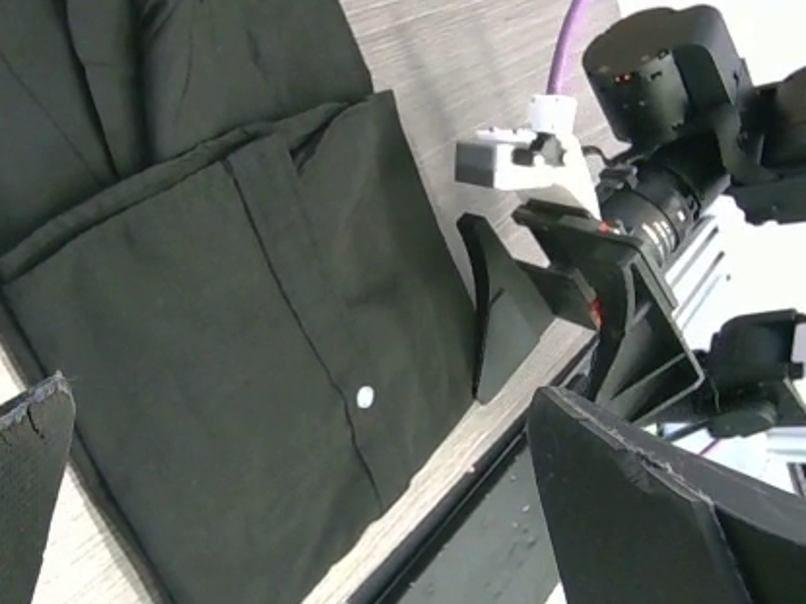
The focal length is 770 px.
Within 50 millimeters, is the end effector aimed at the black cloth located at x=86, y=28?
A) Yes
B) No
B)
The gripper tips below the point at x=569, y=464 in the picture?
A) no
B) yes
A)
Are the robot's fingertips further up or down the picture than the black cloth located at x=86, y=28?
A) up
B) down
B)
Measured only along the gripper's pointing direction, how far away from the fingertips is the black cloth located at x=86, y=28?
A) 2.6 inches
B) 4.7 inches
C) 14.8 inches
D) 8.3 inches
D)
